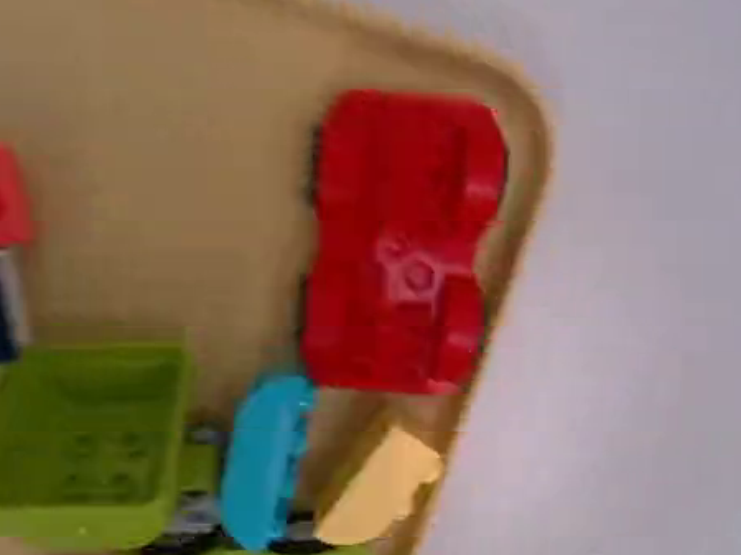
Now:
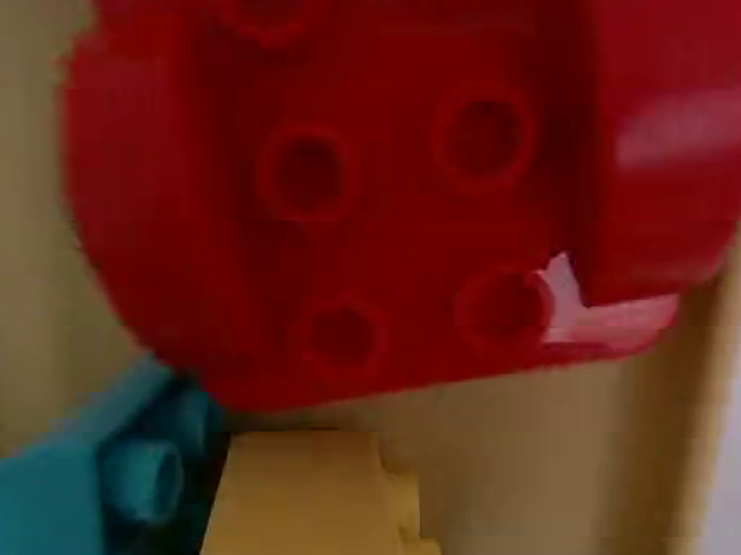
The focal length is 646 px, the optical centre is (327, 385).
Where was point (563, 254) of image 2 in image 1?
[425, 365]
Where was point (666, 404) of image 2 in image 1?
[447, 428]
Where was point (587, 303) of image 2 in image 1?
[431, 379]
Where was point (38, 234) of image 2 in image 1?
[238, 305]
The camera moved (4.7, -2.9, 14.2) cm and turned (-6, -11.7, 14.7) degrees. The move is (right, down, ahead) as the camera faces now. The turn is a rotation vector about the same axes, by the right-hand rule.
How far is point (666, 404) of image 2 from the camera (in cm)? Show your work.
Match in image 1: (447, 428)
Lens distortion: small
Corrected for the turn = (447, 428) rotated by (6, 11.7, -14.7) degrees = (588, 310)
Disparity in y = 310 - 404 = -94 px
Pixels from centre = 310 - 385 = -75 px
Depth = (focal length * move down - pixels from centre * move ahead) / disparity = (646 * (-2.9) - (-75) * 14.2) / (-94) = (-1873.4 - (-1065)) / (-94) = -808.4 / (-94) = 8.6 cm
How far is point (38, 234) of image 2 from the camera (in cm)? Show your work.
Match in image 1: (238, 305)
Lens distortion: small
Corrected for the turn = (238, 305) rotated by (6, 11.7, -14.7) degrees = (343, 246)
Disparity in x = 343 - 38 = 305 px
Pixels from centre = 343 - 327 = 16 px
Depth = (focal length * move right - pixels from centre * move ahead) / disparity = (646 * 4.7 - 16 * 14.2) / 305 = (3036.2 - 227.2) / 305 = 2809 / 305 = 9.2 cm
